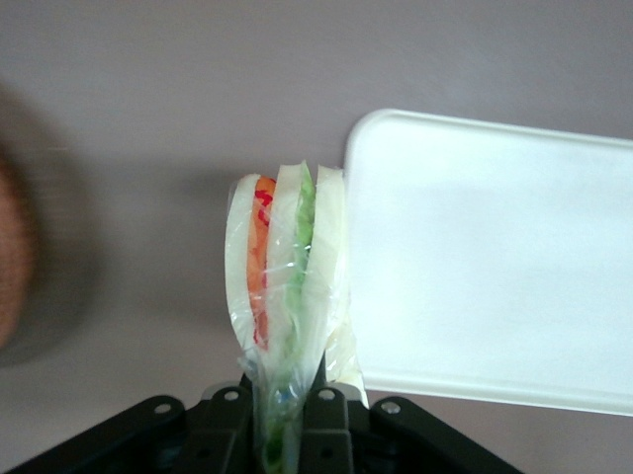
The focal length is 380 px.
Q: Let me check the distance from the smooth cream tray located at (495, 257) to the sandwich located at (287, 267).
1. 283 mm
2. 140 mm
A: 1. 283 mm
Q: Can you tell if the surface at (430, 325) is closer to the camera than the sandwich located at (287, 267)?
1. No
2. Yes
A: 1. No
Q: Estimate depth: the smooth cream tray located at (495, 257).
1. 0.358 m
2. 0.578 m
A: 1. 0.358 m
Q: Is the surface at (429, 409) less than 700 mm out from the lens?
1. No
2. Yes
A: 2. Yes
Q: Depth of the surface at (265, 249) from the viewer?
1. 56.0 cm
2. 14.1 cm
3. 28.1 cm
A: 2. 14.1 cm
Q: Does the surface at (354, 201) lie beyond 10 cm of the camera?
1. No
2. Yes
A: 2. Yes
